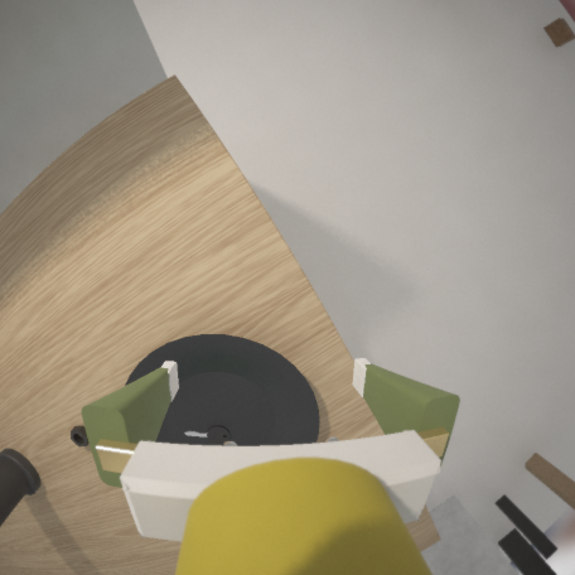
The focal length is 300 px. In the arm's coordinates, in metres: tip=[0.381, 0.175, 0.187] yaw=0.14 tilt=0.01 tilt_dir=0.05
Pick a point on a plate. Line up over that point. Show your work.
Plate: at (233, 392)
Going straight down, the gripper lands at: (257, 323)
Error right in the picture ≈ -0.026 m
Error up in the picture ≈ -0.079 m
Picture right, in the arm's axes = (cos(yaw), sin(yaw)) = (cos(0.14), sin(0.14)) = (0.990, 0.140)
Picture up, in the arm's axes = (-sin(yaw), cos(yaw)) = (-0.140, 0.990)
Move = error right * picture right + error up * picture up = -0.026 * (0.990, 0.140) + (-0.079) * (-0.140, 0.990) = (-0.015, -0.082) m
Goal = tip + move = (0.381, 0.175) + (-0.015, -0.082) = (0.366, 0.093) m
Distance to move = sqrt((-0.015)^2 + (-0.082)^2) = 0.083 m
Lined up before the move (within 0.02 m)? 0.083 >= 0.02, so no
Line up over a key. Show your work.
Key: at (213, 434)
Going straight down, the gripper lands at: (257, 323)
Error right in the picture ≈ -0.052 m
Error up in the picture ≈ -0.134 m
Picture right, in the arm's axes = (cos(yaw), sin(yaw)) = (cos(0.14), sin(0.14)) = (0.990, 0.140)
Picture up, in the arm's axes = (-sin(yaw), cos(yaw)) = (-0.140, 0.990)
Move = error right * picture right + error up * picture up = -0.052 * (0.990, 0.140) + (-0.134) * (-0.140, 0.990) = (-0.033, -0.140) m
Goal = tip + move = (0.381, 0.175) + (-0.033, -0.140) = (0.348, 0.035) m
Distance to move = sqrt((-0.033)^2 + (-0.140)^2) = 0.144 m
Lined up before the move (within 0.02 m)? 0.144 >= 0.02, so no
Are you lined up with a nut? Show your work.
Nut: at (78, 438)
Going straight down, the gripper lands at: (257, 323)
Error right in the picture ≈ -0.242 m
Error up in the picture ≈ -0.163 m
Picture right, in the arm's axes = (cos(yaw), sin(yaw)) = (cos(0.14), sin(0.14)) = (0.990, 0.140)
Picture up, in the arm's axes = (-sin(yaw), cos(yaw)) = (-0.140, 0.990)
Move = error right * picture right + error up * picture up = -0.242 * (0.990, 0.140) + (-0.163) * (-0.140, 0.990) = (-0.217, -0.195) m
Goal = tip + move = (0.381, 0.175) + (-0.217, -0.195) = (0.164, -0.020) m
Distance to move = sqrt((-0.217)^2 + (-0.195)^2) = 0.292 m
Lined up (within 0.02 m)? 0.292 >= 0.02, so no
